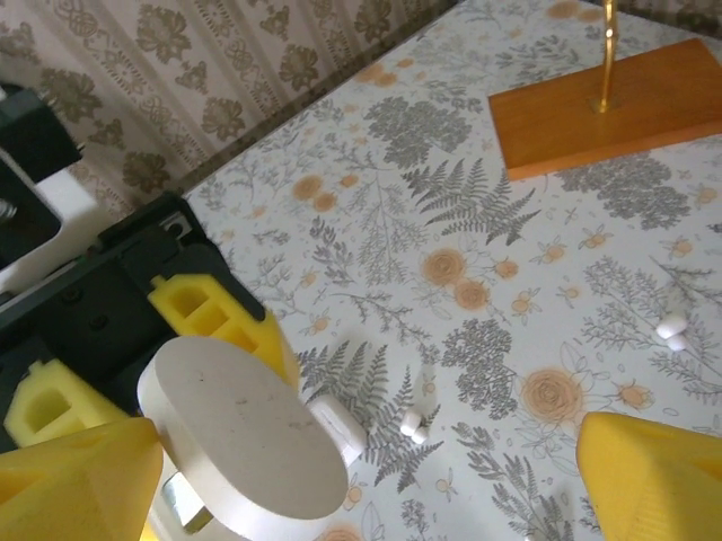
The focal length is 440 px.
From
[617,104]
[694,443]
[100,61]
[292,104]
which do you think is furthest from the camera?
[292,104]

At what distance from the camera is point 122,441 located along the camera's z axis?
0.08 meters

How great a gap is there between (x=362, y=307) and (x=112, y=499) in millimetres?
349

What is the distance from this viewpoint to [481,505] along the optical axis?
303 mm

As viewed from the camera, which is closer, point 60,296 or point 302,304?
point 60,296

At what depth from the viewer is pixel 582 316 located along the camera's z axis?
350 millimetres

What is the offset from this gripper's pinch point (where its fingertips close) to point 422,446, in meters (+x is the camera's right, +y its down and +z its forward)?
(0.044, 0.100, 0.244)

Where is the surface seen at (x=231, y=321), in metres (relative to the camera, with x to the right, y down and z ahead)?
(-0.043, 0.017, 0.142)

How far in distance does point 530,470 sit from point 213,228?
1.464ft

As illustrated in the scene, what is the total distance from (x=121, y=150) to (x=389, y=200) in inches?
16.16

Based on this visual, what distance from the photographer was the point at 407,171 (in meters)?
0.50

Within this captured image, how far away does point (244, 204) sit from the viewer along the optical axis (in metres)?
0.57

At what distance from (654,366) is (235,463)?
0.33 meters

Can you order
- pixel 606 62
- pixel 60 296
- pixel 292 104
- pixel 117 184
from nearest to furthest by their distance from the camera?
pixel 60 296, pixel 606 62, pixel 117 184, pixel 292 104

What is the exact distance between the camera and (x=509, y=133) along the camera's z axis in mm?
460

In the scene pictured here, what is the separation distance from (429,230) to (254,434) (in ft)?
1.23

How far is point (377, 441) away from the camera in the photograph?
1.151 ft

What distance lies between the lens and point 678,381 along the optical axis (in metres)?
0.30

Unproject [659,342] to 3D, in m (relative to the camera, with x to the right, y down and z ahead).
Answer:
(0.218, 0.053, 0.321)

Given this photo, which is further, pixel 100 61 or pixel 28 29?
pixel 100 61

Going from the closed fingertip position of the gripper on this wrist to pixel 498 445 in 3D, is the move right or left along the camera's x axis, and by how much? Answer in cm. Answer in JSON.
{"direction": "right", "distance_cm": 9.6}

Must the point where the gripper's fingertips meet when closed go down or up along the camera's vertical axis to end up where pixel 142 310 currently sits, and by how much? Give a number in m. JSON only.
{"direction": "up", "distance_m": 0.020}

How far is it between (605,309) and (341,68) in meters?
0.56

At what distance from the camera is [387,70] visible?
2.055 ft

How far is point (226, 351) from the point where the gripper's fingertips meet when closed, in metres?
0.04

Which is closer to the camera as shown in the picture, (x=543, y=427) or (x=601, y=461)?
(x=601, y=461)

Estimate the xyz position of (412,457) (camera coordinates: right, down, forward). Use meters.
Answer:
(0.037, 0.143, 0.336)
